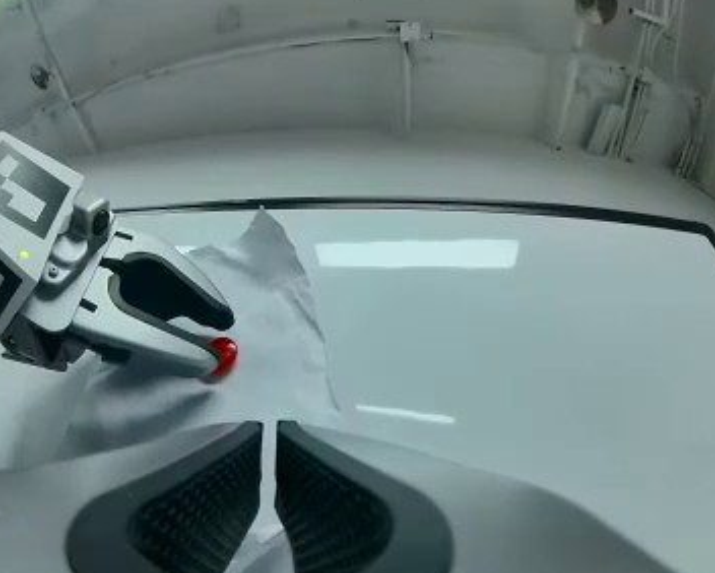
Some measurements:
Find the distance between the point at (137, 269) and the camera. about 18.7 centimetres
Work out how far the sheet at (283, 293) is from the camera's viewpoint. about 25.6 centimetres
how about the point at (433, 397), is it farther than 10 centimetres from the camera yes
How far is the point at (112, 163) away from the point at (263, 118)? about 109.1 centimetres
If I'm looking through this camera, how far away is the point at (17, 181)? about 9.6 centimetres
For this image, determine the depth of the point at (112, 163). about 152.9 centimetres
